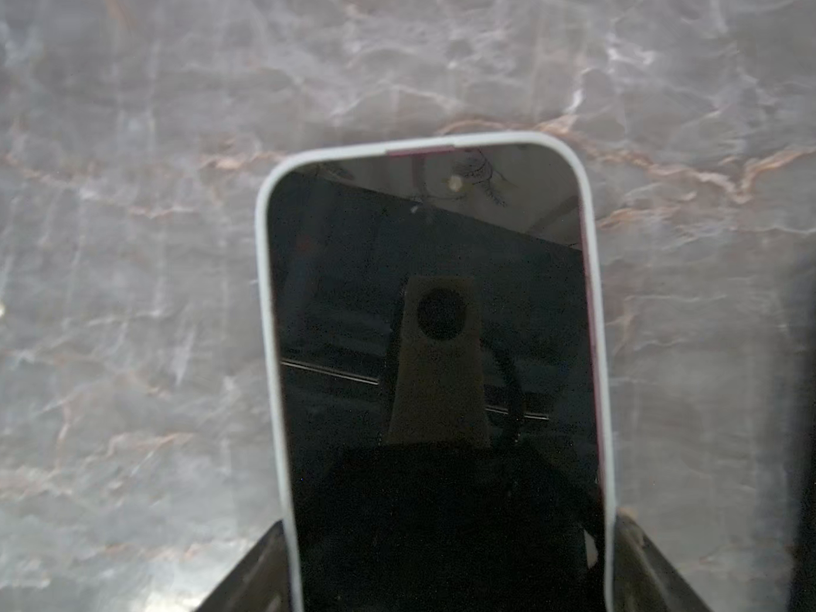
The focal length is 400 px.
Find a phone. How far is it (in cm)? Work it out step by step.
Location: (391, 316)
Endpoints: (274, 428), (607, 400)
Size in the image = sqrt((607 - 274)^2 + (428 - 400)^2) = 334 px
Real size: about 7.5 cm
Distance from the camera = focal length * real size / size in the image = 400 * 7.5 / 334 = 9.0 cm
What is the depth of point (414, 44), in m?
0.093
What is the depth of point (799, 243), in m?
0.097
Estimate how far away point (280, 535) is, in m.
0.086
